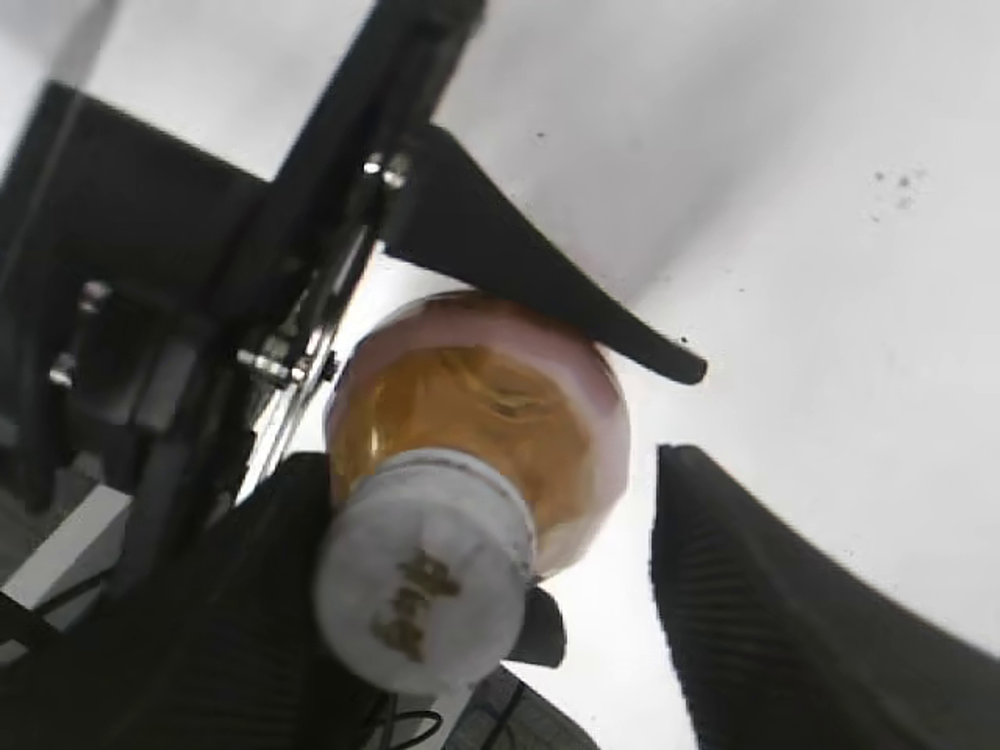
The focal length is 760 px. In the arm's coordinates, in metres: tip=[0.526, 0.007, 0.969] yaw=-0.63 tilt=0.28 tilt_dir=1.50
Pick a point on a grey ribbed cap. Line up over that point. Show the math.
Grey ribbed cap: pixel (419, 571)
Going straight down, the gripper lands at: (496, 506)
Offset right in the picture ≈ -0.007 m
Offset up in the picture ≈ 0.002 m
Picture right, in the arm's axes = (cos(yaw), sin(yaw)) = (cos(-0.63), sin(-0.63)) = (0.808, -0.589)
Picture up, in the arm's axes = (-sin(yaw), cos(yaw)) = (0.589, 0.808)
Move = offset right × picture right + offset up × picture up = -0.007 × (0.808, -0.589) + 0.002 × (0.589, 0.808) = (-0.004, 0.006) m
Target = tip + move = (0.526, 0.007) + (-0.004, 0.006) = (0.522, 0.013) m
Distance to move = √((-0.004)² + 0.006²) = 0.007 m
Already lined up (within 0.02 m)? 0.007 < 0.02, so yes
